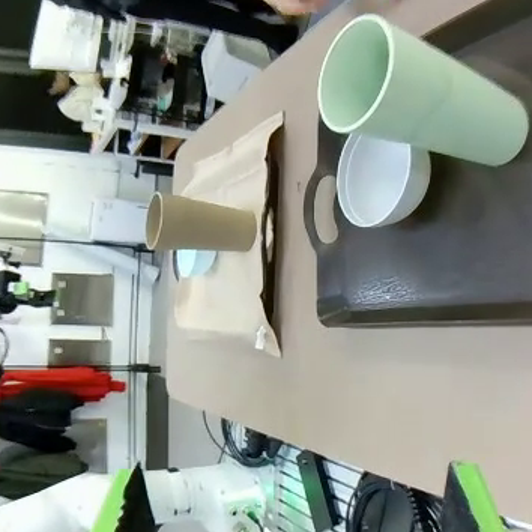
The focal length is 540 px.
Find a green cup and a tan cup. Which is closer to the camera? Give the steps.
Green cup: pixel (392, 87), depth ~ 31.4 cm
Tan cup: pixel (182, 223), depth ~ 76.1 cm
Comparison: 31.4 < 76.1
Answer: green cup
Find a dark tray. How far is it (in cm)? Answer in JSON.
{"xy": [523, 241], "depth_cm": 40.9}
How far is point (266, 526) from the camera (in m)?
1.074
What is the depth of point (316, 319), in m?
0.691
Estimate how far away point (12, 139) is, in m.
3.859
